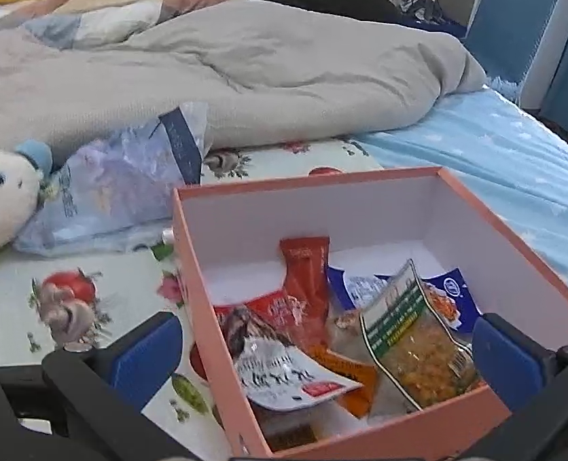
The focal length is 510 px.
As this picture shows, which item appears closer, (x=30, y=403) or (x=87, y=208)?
(x=30, y=403)

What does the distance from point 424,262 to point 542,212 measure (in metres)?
0.284

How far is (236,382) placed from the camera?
0.337m

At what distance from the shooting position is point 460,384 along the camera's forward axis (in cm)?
44.5

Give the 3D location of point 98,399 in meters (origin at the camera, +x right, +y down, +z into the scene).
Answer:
(-0.032, 0.029, 0.079)

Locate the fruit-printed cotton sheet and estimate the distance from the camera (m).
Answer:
(85, 292), 0.532 m

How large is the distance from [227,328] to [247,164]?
0.345 meters

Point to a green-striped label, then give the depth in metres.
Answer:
[415,333], 0.471 metres

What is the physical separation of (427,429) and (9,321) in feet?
1.379

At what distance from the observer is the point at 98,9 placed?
1030mm

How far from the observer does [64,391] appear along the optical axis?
8.0 cm

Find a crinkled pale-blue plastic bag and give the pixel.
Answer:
[126, 176]

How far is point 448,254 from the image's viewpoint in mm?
630

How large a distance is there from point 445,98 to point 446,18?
118.6 centimetres

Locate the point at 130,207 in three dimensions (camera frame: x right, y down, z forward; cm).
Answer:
(-18.5, -2.6, 59.7)

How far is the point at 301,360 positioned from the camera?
472 mm

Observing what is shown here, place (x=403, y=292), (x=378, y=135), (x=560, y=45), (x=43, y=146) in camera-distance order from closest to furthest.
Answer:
(x=403, y=292) → (x=43, y=146) → (x=378, y=135) → (x=560, y=45)

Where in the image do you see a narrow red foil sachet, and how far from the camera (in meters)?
[306, 265], 0.587 meters

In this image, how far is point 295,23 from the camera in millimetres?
1023

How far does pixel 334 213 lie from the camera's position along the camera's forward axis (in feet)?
1.983

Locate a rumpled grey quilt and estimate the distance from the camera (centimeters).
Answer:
(167, 81), 83.0 centimeters

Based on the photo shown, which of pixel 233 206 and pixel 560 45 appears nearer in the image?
pixel 233 206
